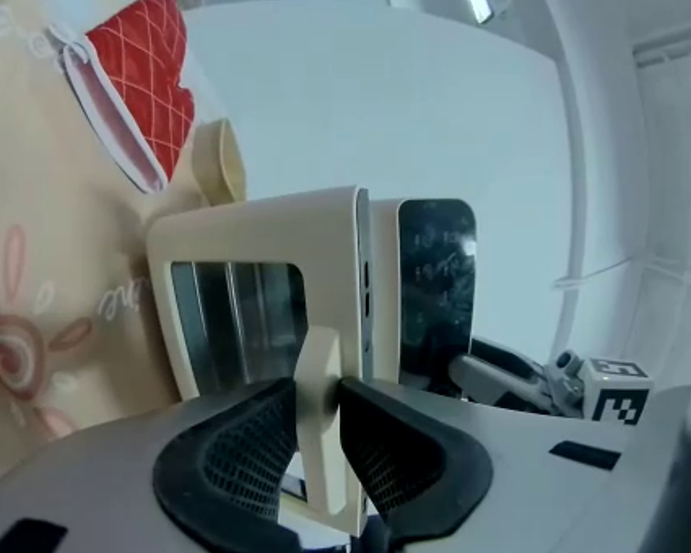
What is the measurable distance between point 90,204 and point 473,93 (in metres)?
1.008

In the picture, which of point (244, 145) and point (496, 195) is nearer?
point (244, 145)

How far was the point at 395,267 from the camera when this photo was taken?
0.179 metres

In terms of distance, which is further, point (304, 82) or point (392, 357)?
point (304, 82)

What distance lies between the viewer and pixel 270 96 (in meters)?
0.564

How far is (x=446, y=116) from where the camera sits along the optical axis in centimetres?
67.3

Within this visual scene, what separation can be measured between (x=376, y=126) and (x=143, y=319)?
729mm

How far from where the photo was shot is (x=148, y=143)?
0.121 m

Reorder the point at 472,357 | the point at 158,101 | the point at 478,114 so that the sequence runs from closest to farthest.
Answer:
the point at 158,101 < the point at 472,357 < the point at 478,114

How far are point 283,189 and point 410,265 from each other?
55.9 cm

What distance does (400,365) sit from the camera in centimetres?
20.6

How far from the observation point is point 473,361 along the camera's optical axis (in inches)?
7.73

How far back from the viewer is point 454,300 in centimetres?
20.1

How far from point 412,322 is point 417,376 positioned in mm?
53

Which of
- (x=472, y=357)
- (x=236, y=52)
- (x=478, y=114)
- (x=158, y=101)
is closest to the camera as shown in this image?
(x=158, y=101)

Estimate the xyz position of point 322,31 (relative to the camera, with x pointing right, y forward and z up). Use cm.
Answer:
(-4.4, 53.4, 73.0)

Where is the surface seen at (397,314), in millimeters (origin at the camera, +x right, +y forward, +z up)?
(39, 186, -29)

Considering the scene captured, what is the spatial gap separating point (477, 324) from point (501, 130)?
0.697m

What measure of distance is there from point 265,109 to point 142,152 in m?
0.596

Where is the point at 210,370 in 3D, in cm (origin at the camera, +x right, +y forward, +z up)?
(-9.2, 15.1, -6.7)

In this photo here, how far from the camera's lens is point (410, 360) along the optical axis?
207 mm

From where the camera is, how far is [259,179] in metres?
0.620

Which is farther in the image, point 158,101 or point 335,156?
point 335,156
